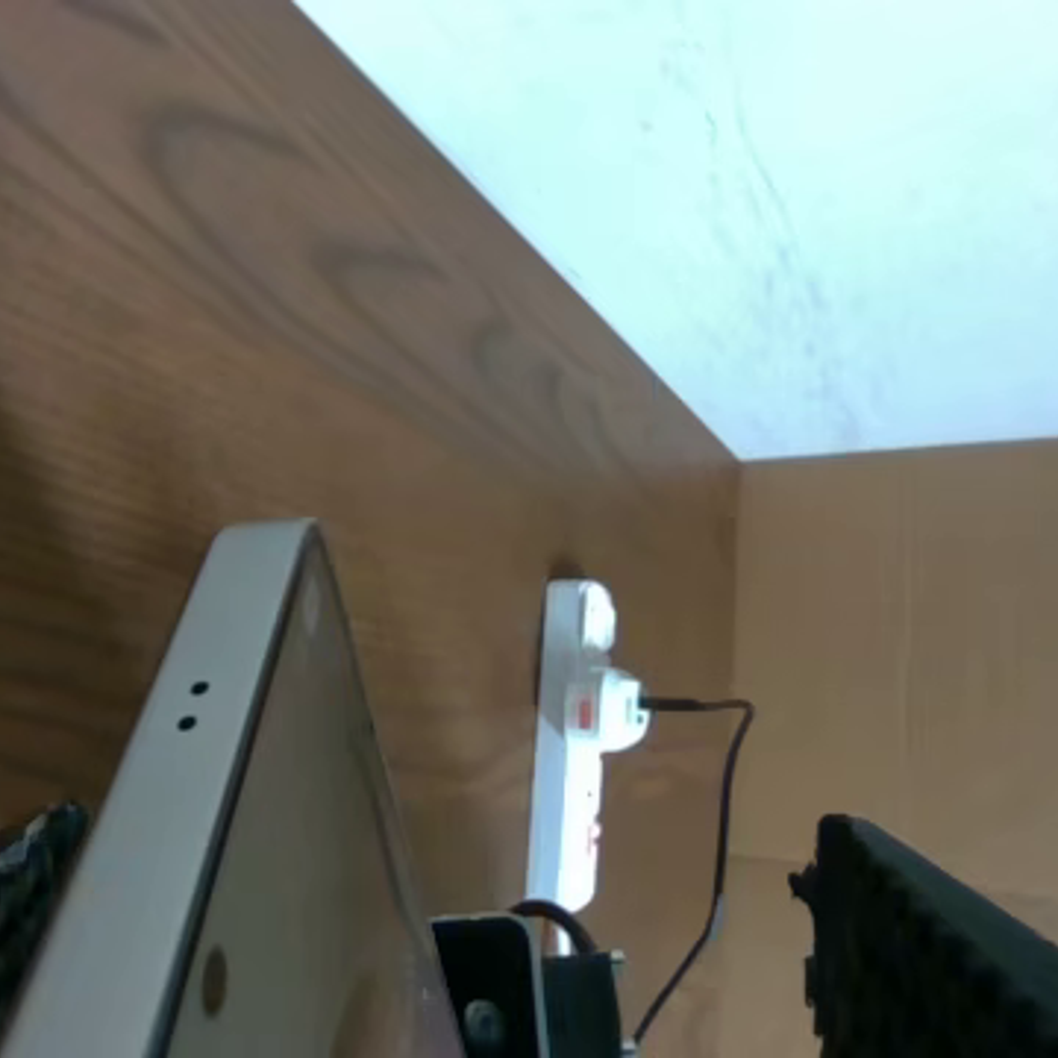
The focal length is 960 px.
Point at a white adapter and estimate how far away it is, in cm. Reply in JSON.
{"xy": [592, 718], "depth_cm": 58.9}
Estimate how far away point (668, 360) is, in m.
0.82
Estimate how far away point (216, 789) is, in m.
0.08
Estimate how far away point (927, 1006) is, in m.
0.07
